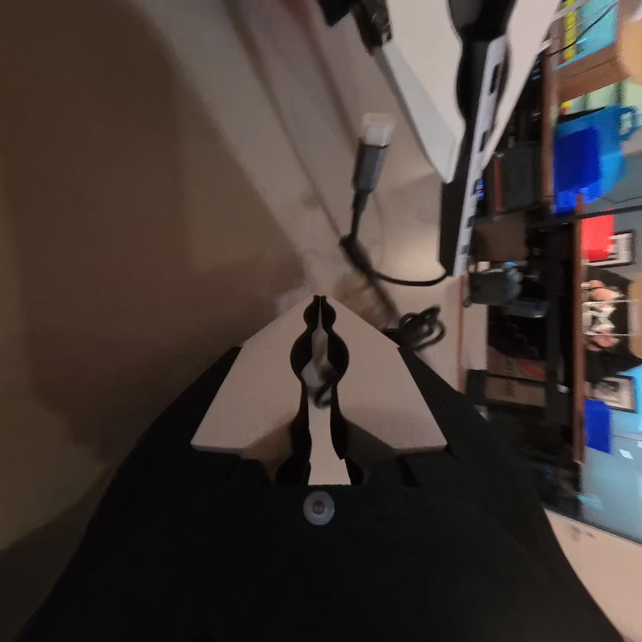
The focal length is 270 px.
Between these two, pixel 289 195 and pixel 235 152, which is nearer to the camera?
pixel 235 152

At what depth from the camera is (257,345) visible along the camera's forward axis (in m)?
0.098

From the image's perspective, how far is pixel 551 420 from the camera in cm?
128.3

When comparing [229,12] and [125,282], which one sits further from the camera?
[229,12]

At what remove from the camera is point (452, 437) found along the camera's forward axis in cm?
6.7

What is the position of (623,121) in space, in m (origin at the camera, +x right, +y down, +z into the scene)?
(1.554, -1.022, 1.382)

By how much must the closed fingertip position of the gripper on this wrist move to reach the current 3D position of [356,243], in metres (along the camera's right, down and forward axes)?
(0.025, -0.042, 0.038)

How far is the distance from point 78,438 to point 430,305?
304 mm

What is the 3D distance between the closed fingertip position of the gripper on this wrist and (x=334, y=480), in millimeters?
123

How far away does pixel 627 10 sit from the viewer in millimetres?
242

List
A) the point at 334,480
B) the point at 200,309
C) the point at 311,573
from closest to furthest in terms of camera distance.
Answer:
the point at 311,573
the point at 200,309
the point at 334,480

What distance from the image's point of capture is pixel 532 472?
122.64 inches

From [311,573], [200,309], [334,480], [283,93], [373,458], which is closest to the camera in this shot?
[311,573]

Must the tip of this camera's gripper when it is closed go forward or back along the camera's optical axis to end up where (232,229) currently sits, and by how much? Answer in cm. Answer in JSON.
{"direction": "back", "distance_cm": 2.8}

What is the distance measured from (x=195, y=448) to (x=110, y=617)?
0.029 meters

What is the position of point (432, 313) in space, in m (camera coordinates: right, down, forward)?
(0.100, -0.006, 0.241)

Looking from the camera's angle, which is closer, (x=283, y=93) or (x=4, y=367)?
(x=4, y=367)

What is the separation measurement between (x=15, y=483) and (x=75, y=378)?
0.030 m

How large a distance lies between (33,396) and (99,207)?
0.201 ft

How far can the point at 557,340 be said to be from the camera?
126.4cm

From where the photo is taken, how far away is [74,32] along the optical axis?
84 mm

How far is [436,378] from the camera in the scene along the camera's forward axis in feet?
0.274

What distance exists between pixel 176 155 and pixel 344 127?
129 mm

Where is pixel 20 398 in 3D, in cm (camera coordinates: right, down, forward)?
(-8.5, 2.2, 7.6)

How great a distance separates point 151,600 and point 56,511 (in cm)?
7.1

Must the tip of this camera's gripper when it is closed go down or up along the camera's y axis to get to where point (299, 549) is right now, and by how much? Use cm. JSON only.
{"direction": "down", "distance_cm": 5.1}

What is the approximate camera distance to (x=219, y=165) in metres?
0.120
